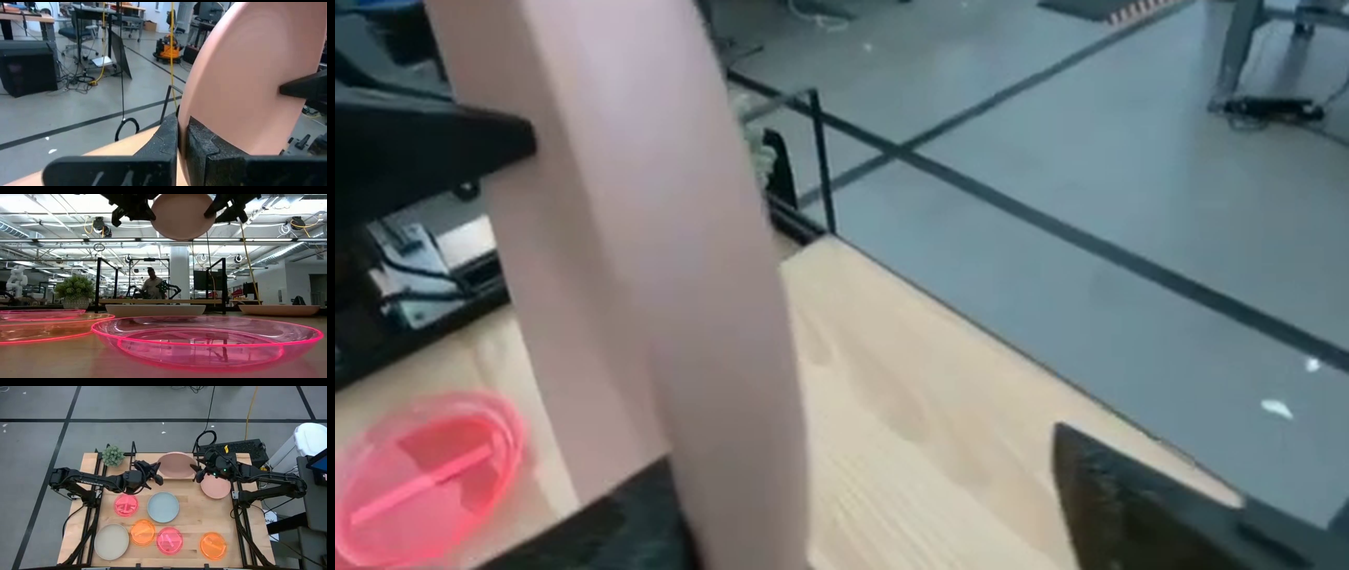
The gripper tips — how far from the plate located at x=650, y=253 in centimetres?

5.3 centimetres.

